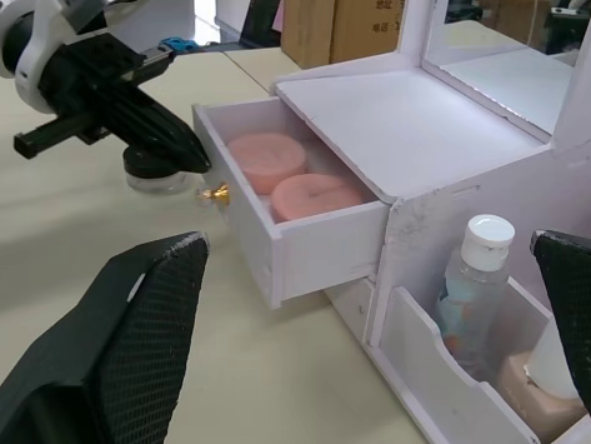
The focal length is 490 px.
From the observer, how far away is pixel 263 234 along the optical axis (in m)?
0.240

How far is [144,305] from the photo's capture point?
72 mm

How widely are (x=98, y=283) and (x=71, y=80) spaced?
254 mm

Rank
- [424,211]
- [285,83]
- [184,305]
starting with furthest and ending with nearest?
[285,83], [424,211], [184,305]

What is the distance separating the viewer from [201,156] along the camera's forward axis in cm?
30.9

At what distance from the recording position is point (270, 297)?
0.252 meters

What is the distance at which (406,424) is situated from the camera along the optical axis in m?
0.274

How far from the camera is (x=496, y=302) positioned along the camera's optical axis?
9.28 inches

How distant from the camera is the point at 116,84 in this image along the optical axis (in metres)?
0.302

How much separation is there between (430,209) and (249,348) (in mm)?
142

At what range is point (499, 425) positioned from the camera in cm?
21.0

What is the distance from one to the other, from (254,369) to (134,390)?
0.237 meters

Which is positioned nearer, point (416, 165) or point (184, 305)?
point (184, 305)

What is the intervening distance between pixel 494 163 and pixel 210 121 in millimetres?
180

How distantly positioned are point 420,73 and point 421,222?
0.174m

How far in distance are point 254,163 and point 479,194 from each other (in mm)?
137

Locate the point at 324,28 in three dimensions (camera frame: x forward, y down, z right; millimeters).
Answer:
(631, -253, 38)

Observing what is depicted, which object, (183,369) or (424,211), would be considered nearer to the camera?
(183,369)

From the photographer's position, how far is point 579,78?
0.798ft

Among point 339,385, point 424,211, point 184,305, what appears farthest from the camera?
point 339,385

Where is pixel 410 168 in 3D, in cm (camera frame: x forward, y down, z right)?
(25.9, -2.9, 6.2)

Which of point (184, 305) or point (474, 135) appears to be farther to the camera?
point (474, 135)

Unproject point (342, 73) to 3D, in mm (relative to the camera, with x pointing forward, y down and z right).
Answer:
(362, -111, 36)
